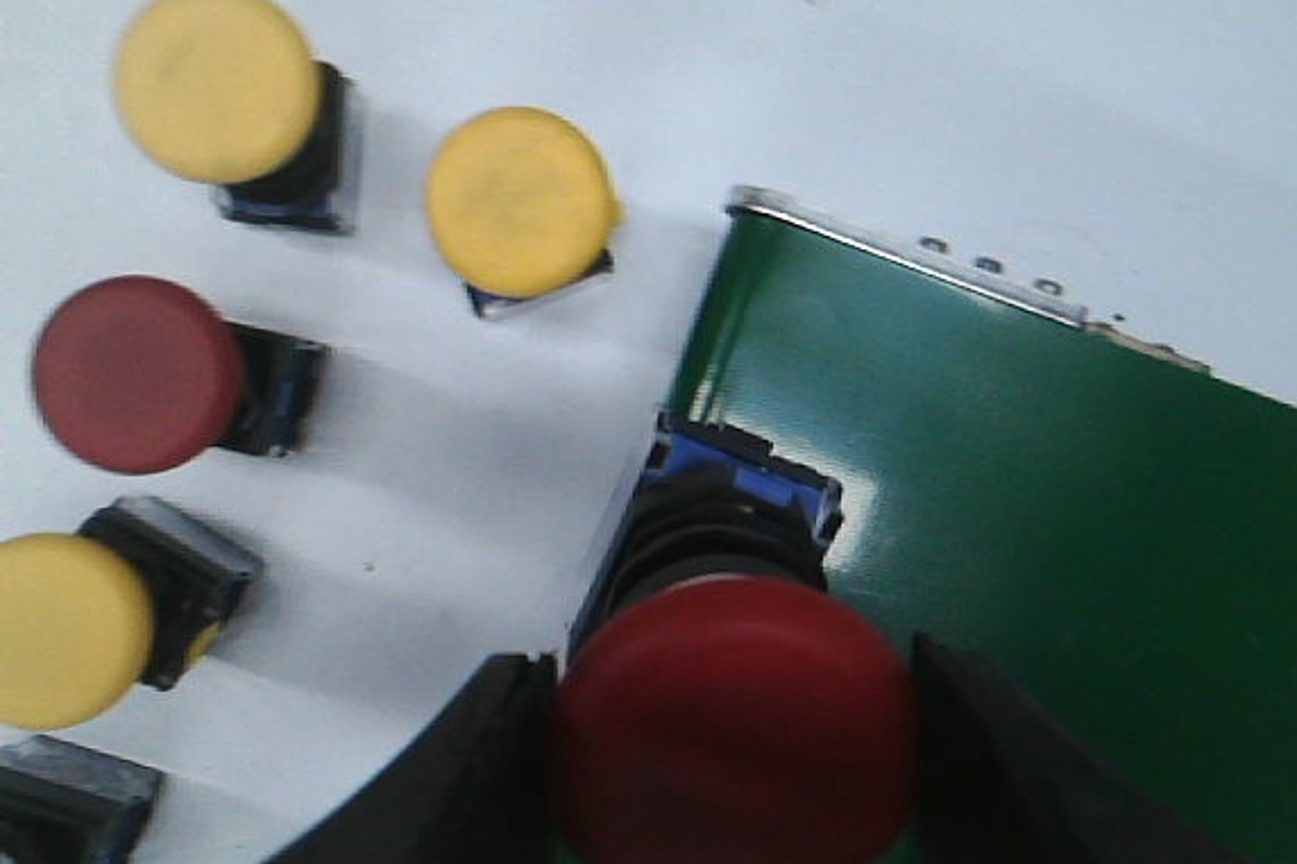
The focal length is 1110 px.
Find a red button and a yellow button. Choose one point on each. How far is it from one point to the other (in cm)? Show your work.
Red button: pixel (139, 363), depth: about 21.5 cm
Yellow button: pixel (78, 615), depth: about 21.6 cm
Gap across the image: about 5.0 cm
Depth gap = 21.6 - 21.5 = 0.1 cm
Total distance = sqrt(gap across the image^2 + depth gap^2) = sqrt(5.0^2 + 0.1^2) = 5.0 cm
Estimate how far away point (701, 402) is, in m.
0.24
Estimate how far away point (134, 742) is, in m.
0.29
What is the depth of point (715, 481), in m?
0.16
